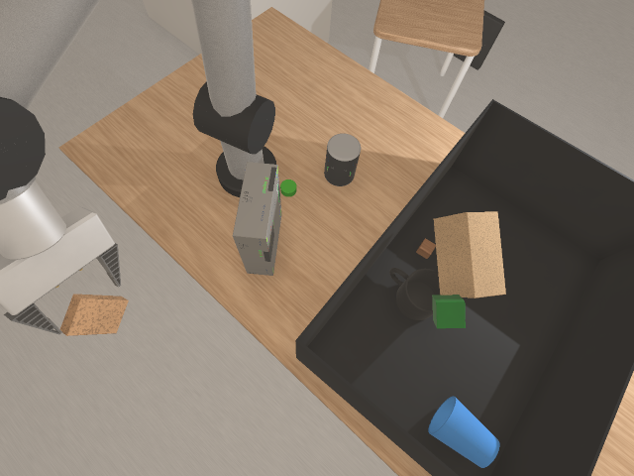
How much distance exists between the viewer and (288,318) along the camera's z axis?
753 millimetres

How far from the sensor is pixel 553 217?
83.6cm

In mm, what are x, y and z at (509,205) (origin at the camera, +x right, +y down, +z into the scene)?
(462, -77, 885)

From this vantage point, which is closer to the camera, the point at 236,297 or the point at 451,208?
the point at 236,297

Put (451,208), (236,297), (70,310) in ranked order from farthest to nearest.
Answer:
(451,208)
(236,297)
(70,310)

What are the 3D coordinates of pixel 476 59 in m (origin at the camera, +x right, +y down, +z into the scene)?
(0.876, -0.980, 2.024)

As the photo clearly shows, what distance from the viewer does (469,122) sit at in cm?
191.2

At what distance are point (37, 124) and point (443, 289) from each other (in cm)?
64.6

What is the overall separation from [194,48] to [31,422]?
184.5cm

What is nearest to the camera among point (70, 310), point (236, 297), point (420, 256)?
point (70, 310)

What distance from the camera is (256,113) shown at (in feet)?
2.145

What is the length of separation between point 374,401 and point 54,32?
0.706m

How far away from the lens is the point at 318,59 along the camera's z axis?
1.059 m

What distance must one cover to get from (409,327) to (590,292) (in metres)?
0.394

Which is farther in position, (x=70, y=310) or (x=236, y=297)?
(x=236, y=297)

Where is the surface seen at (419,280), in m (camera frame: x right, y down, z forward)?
(0.218, 0.089, 0.784)

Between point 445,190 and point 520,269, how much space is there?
0.243m

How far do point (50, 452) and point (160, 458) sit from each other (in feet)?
1.212

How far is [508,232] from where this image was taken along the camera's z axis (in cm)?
85.5

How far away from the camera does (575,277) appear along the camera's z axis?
0.817m

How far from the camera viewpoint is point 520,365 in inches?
28.92

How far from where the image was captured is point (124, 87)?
189.8 cm
